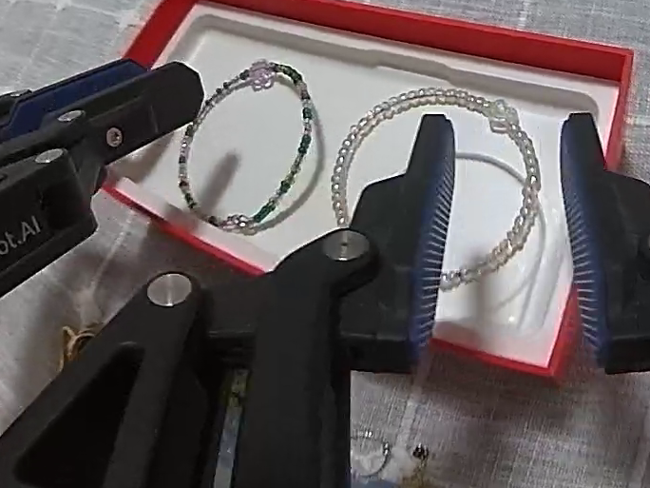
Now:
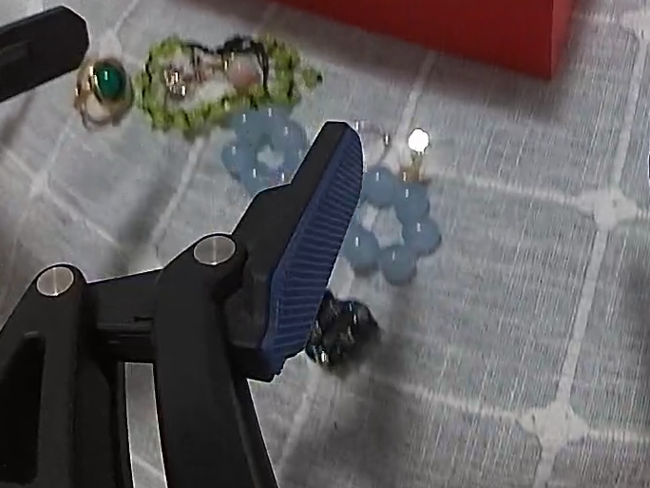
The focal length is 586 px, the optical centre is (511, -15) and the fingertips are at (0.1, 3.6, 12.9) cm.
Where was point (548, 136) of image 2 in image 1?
[560, 448]
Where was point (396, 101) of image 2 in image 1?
[393, 409]
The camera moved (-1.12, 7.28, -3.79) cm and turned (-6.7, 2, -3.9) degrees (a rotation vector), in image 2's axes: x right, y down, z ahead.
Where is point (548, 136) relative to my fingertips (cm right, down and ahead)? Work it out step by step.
In image 1: (560, 448)
Lens distortion: too large to triangulate
Depth ≈ 18.8 cm
Right of the camera = (x - centre x) × depth / focal length = (548 - 511) × 18.8 / 586 = 1.2 cm
Down from the camera = (y - centre y) × depth / focal length = (136 - (-15)) × 18.8 / 586 = 4.8 cm
Offset = (right, down, depth) - fingertips = (1.2, 4.8, 18.8) - (0.1, 3.6, 12.9) = (1.1, 1.2, 5.9) cm
Between the fingers? no
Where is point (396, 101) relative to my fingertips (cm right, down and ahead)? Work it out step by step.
In image 1: (393, 409)
Lens distortion: too large to triangulate
Depth ≈ 19.8 cm
Right of the camera = (x - centre x) × depth / focal length = (396 - 511) × 19.8 / 586 = -3.9 cm
Down from the camera = (y - centre y) × depth / focal length = (101 - (-15)) × 19.8 / 586 = 3.9 cm
Offset = (right, down, depth) - fingertips = (-3.9, 3.9, 19.8) - (0.1, 3.6, 12.9) = (-4.0, 0.3, 6.9) cm
Between the fingers? no
